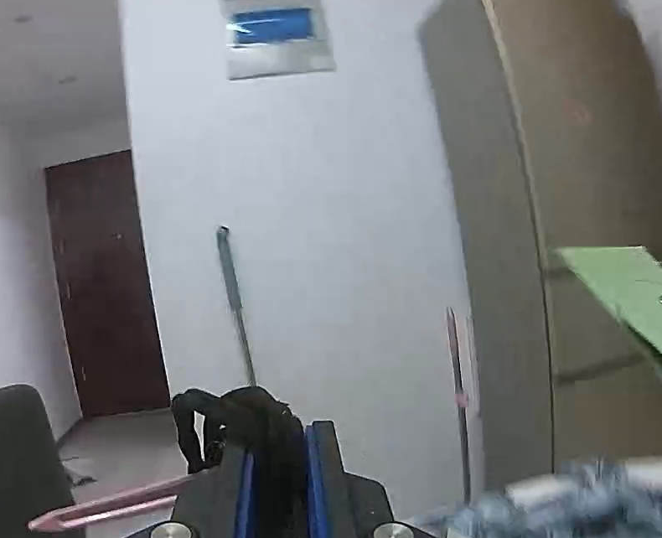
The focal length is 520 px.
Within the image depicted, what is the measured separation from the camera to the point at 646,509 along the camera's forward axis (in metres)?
0.41

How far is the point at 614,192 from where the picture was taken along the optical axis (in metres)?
1.14

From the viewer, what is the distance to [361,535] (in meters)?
0.08

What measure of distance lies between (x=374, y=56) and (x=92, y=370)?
3453 millimetres

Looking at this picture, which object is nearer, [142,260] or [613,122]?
[613,122]

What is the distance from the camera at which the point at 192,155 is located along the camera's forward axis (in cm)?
146.2

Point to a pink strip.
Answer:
(105,506)

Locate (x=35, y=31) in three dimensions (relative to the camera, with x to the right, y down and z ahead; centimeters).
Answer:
(-145.7, -124.5, 210.5)

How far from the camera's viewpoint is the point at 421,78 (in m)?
1.58

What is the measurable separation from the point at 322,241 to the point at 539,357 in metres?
0.70

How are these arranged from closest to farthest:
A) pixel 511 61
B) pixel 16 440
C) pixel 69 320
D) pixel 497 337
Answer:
pixel 16 440 → pixel 511 61 → pixel 497 337 → pixel 69 320

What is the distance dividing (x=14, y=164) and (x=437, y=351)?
326.3 cm

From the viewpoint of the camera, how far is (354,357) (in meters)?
1.53

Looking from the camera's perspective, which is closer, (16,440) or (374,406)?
(16,440)

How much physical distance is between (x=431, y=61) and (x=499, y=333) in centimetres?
84.9

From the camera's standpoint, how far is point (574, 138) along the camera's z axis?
1.12m

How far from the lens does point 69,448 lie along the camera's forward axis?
3153mm

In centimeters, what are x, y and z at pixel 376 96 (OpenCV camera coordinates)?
(15.0, -54.1, 155.8)

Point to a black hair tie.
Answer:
(247, 416)
